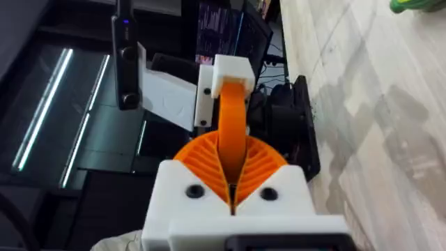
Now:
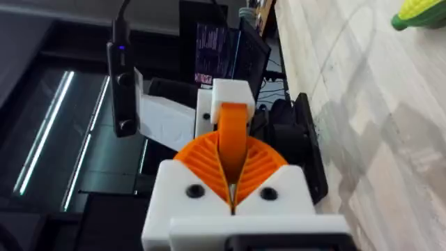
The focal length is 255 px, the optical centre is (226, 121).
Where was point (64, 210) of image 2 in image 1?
[63, 186]
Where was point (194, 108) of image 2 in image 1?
[196, 84]
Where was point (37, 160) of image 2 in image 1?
[36, 136]
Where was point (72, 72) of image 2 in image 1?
[71, 50]
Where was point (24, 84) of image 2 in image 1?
[22, 59]
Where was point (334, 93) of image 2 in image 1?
[331, 76]
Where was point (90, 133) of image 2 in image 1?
[88, 112]
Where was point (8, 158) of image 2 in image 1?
[7, 134]
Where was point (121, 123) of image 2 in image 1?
[124, 97]
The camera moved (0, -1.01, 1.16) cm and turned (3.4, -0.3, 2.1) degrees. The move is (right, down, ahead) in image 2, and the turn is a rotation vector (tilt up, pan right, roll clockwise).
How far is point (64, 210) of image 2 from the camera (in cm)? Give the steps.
In image 1: (63, 186)
Lens distortion: small
Corrected for the turn = (63, 186) rotated by (-3.4, 0.3, -2.1) degrees = (65, 208)
Parallax in y = 208 - 210 = -2 px, too small to triangulate
Estimated depth ~ 244.1 cm
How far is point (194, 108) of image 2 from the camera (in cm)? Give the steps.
In image 1: (196, 84)
Lens distortion: small
Corrected for the turn = (196, 84) rotated by (-3.4, 0.3, -2.1) degrees = (196, 100)
Parallax in y = 100 - 108 = -8 px, too small to triangulate
Estimated depth ~ 34.4 cm
